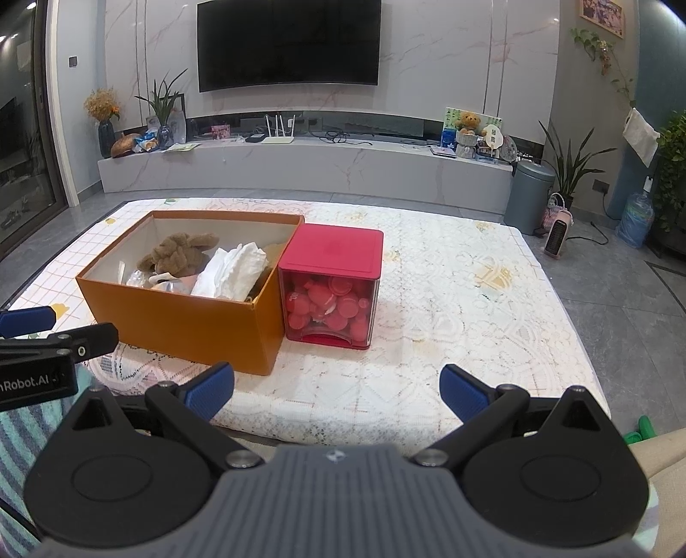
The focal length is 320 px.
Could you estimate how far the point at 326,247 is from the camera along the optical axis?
378mm

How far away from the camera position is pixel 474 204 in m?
1.721

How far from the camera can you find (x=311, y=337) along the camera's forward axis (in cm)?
40.6

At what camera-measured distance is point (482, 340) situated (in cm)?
41.4

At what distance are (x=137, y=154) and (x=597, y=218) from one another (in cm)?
338.0

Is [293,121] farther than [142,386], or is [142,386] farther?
[293,121]

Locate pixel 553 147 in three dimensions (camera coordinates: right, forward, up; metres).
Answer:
(1.319, 1.515, 0.876)

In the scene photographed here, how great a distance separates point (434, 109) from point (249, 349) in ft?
6.070

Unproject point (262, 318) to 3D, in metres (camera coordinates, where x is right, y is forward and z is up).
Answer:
(-0.077, 0.315, -0.029)

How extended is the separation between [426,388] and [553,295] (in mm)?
345

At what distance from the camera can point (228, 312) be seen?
30.1 centimetres

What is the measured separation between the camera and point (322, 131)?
1851 millimetres

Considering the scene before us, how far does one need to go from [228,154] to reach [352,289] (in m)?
1.771

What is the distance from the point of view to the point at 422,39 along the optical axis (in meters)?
1.383

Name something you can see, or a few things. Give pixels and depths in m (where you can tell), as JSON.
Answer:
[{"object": "brown plush toy", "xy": [178, 253], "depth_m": 0.383}, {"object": "orange box", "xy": [179, 317], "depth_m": 0.317}, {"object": "patterned cloth", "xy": [472, 300], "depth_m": 0.482}, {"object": "red-lidded clear cube", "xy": [332, 285]}]

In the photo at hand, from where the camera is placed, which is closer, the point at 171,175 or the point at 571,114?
the point at 571,114

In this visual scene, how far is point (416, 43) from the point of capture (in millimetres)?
1403

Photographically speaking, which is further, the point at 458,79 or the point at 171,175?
the point at 171,175
